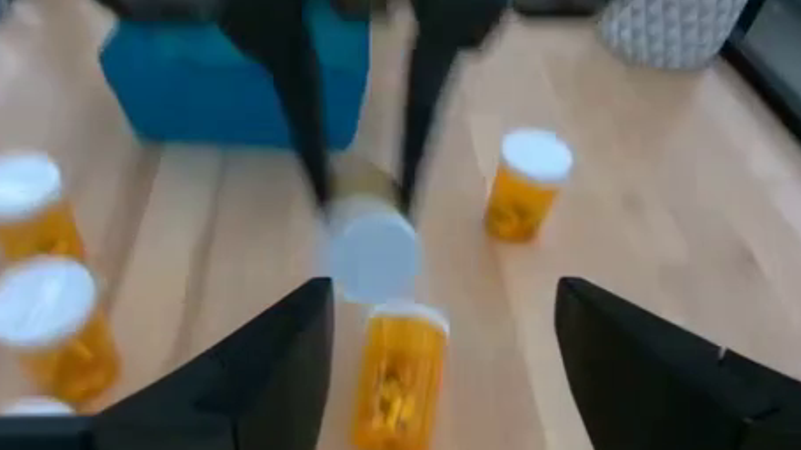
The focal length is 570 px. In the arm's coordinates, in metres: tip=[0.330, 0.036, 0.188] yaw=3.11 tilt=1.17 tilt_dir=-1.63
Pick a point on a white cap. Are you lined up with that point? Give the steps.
White cap: at (39, 300)
Going straight down, the gripper lands: below the image
Offset right in the image ≈ -0.157 m
Offset up in the image ≈ 0.084 m
Image right, in the arm's axes = (cos(yaw), sin(yaw)) = (cos(3.11), sin(3.11)) = (-1.000, 0.032)
Image up, in the arm's axes = (-sin(yaw), cos(yaw)) = (-0.032, -1.000)
Move = offset right * image right + offset up * image up = -0.157 * (-1.000, 0.032) + 0.084 * (-0.032, -1.000) = (0.154, -0.089) m
Goal = tip + move = (0.330, 0.036) + (0.154, -0.089) = (0.484, -0.053) m
Distance to move = sqrt(0.154^2 + (-0.089)^2) = 0.178 m
Lined up (within 0.02 m)? 0.178 >= 0.02, so no
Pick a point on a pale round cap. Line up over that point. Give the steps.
Pale round cap: at (537, 154)
Going straight down, the gripper lands: below the image
Offset right in the image ≈ 0.088 m
Offset up in the image ≈ 0.209 m
Image right, in the arm's axes = (cos(yaw), sin(yaw)) = (cos(3.11), sin(3.11)) = (-1.000, 0.032)
Image up, in the arm's axes = (-sin(yaw), cos(yaw)) = (-0.032, -1.000)
Move = offset right * image right + offset up * image up = 0.088 * (-1.000, 0.032) + 0.209 * (-0.032, -1.000) = (-0.095, -0.206) m
Goal = tip + move = (0.330, 0.036) + (-0.095, -0.206) = (0.235, -0.170) m
Distance to move = sqrt((-0.095)^2 + (-0.206)^2) = 0.227 m
Lined up to begin with (within 0.02 m)? 0.227 >= 0.02, so no
